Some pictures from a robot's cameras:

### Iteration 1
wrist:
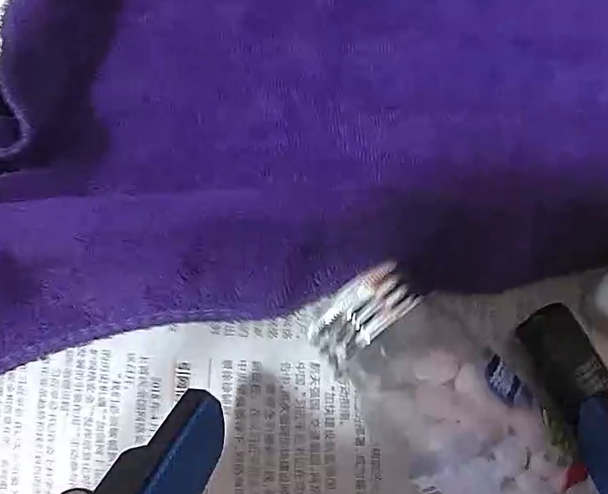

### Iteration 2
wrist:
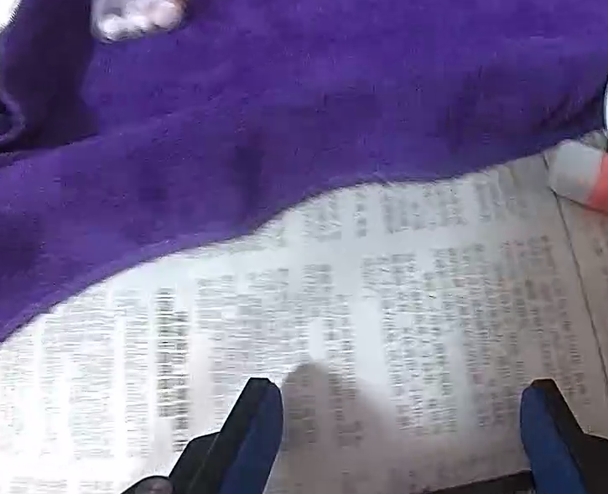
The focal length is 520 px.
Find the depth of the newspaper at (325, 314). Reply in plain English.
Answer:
I'd say 0.14 metres.
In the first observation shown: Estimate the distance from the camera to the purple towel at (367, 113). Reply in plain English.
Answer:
About 0.16 metres.
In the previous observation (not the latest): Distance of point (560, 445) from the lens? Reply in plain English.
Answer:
Depth: 0.11 metres.
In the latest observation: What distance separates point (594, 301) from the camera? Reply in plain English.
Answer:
Roughly 0.13 metres from the viewpoint.
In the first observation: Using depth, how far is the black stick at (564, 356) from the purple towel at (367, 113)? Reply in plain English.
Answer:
It's about 0.10 metres.
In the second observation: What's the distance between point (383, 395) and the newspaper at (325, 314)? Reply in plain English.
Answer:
About 0.03 metres.
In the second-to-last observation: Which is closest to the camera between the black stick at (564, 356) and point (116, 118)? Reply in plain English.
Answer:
The black stick at (564, 356), it seems.
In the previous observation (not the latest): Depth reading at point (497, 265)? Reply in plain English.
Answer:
The camera is 0.13 metres from point (497, 265).
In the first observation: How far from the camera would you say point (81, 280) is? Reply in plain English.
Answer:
I'd estimate 0.12 metres.
